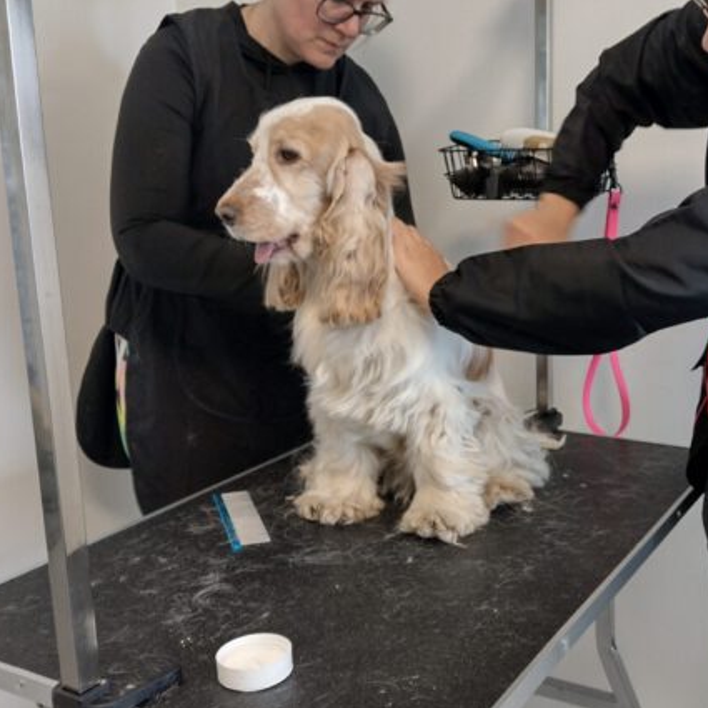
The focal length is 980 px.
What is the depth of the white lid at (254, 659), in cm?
105.8
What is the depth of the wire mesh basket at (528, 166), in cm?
162.2
